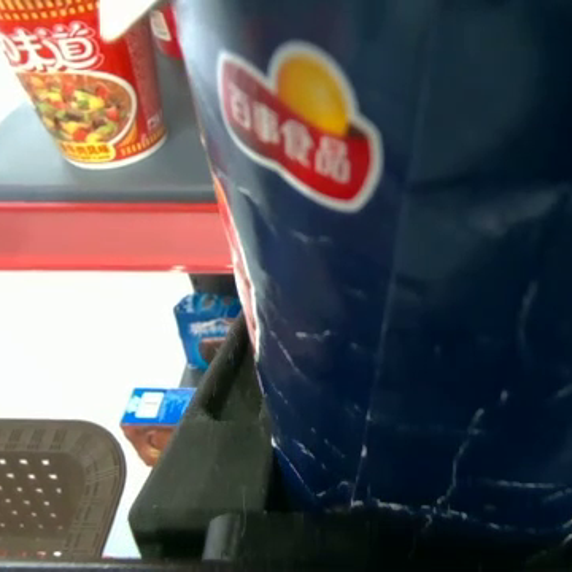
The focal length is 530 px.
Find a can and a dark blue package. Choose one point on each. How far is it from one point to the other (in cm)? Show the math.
Can: pixel (88, 77), depth ≈ 26.4 cm
Dark blue package: pixel (207, 312), depth ≈ 62.9 cm
Difference across the image ≈ 13.9 cm
Depth difference = 62.9 - 26.4 = 36.5 cm
Distance = √(difference across the image² + depth difference²) = √(13.9² + 36.5²) = 39.1 cm
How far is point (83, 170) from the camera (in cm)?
29.9
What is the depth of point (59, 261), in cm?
29.8
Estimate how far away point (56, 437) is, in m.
0.24
